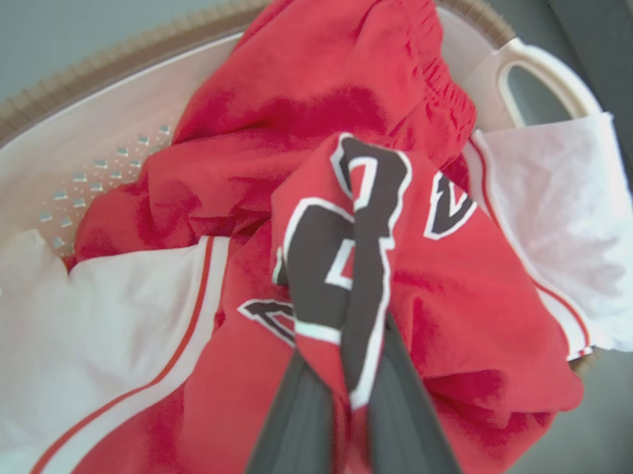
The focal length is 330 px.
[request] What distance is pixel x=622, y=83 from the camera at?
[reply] Roughly 275 millimetres.
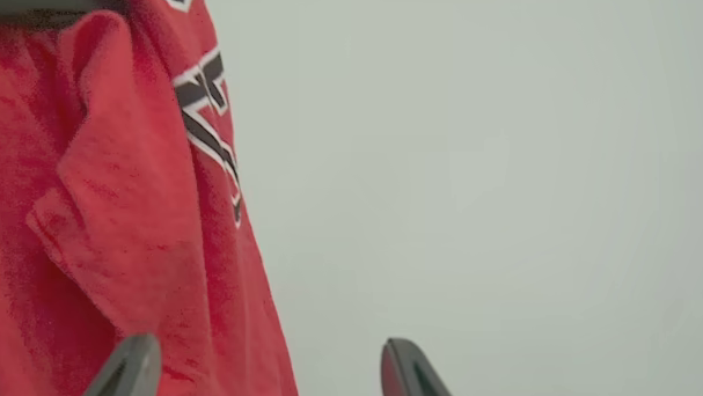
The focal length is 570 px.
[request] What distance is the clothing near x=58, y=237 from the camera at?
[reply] Roughly 141 millimetres.
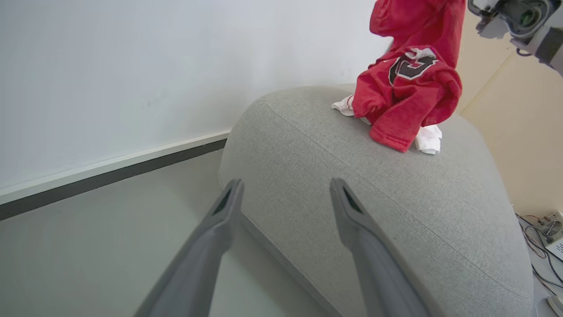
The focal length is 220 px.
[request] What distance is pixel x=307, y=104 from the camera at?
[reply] Roughly 397 millimetres.
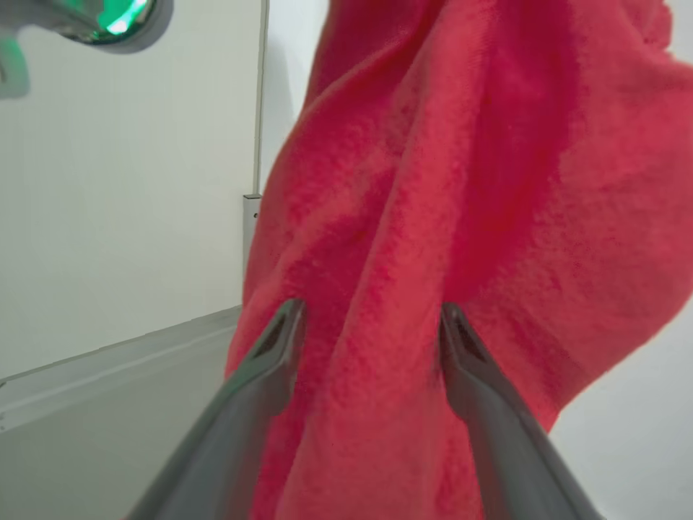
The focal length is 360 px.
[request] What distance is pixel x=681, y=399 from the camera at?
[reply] Roughly 442 millimetres.
